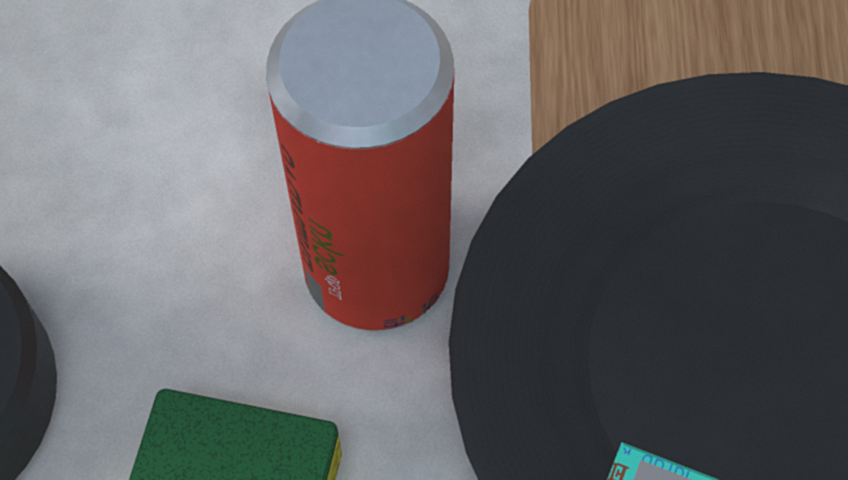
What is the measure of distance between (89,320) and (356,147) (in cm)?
16.6

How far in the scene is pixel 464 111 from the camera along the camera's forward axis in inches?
20.79

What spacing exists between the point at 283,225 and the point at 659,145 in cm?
14.3

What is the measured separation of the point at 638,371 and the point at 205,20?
0.225 meters

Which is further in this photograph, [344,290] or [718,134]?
[718,134]

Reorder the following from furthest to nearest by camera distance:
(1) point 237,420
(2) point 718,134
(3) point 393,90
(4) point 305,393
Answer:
(2) point 718,134 > (4) point 305,393 > (1) point 237,420 > (3) point 393,90

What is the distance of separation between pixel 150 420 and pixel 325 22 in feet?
0.484

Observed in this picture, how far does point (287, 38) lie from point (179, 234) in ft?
0.474

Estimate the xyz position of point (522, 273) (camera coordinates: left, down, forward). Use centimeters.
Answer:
(-3.5, 1.2, 48.1)

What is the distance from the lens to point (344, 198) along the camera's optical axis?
1.299ft

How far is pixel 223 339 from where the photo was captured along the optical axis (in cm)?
48.5

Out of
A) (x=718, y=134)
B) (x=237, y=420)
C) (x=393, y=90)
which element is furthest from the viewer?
(x=718, y=134)

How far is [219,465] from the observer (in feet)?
1.429

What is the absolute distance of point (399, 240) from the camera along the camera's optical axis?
423 millimetres

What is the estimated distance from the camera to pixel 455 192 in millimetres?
512

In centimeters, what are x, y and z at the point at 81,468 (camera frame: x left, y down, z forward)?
(11.7, 7.8, 46.3)

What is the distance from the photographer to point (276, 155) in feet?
1.704

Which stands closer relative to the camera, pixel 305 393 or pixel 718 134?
pixel 305 393

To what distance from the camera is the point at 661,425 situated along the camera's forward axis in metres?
0.464

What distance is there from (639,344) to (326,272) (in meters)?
0.115

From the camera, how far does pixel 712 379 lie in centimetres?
47.1

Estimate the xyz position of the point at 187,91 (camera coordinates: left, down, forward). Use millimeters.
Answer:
(93, -58, 533)
